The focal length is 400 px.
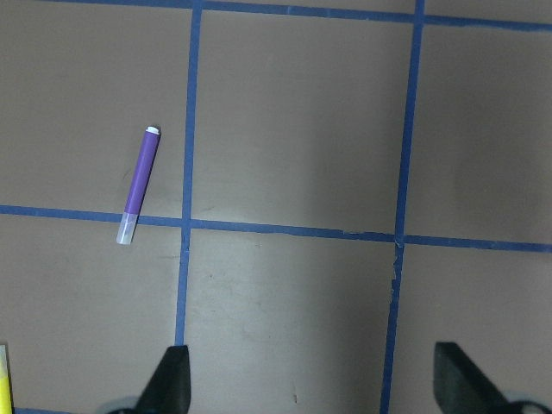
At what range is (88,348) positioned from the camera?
0.460m

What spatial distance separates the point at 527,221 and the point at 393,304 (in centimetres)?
17.4

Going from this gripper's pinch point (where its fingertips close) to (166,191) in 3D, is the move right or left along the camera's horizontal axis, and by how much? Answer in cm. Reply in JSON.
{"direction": "left", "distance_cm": 13.7}

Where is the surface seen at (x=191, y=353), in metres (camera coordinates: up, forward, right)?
(-0.166, 0.459, -0.099)

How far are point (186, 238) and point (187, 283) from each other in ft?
0.168

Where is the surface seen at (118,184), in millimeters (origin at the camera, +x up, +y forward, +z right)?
(27, 447, -178)

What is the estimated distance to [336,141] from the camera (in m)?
0.440

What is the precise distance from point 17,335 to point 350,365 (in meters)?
0.385

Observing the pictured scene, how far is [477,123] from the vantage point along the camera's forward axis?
436 millimetres

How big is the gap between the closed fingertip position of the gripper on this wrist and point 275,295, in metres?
0.296

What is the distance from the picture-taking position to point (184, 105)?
44.0 centimetres

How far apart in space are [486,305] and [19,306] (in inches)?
20.92

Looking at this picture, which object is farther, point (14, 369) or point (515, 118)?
point (14, 369)

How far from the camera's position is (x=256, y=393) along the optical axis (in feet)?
1.513

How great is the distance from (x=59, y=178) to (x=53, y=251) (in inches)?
3.29

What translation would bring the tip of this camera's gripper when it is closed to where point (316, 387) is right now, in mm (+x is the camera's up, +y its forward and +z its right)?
(-148, 299, 31)

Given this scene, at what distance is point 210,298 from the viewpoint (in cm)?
45.4

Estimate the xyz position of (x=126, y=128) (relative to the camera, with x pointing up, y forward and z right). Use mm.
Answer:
(89, 443, -168)

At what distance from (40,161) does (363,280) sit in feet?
1.267

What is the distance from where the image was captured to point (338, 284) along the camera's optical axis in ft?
1.479

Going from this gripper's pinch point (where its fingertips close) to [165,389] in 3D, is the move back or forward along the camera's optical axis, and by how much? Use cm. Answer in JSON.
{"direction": "back", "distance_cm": 4.4}

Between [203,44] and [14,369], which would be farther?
[14,369]

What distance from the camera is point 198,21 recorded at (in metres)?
0.433

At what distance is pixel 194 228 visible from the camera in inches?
17.68
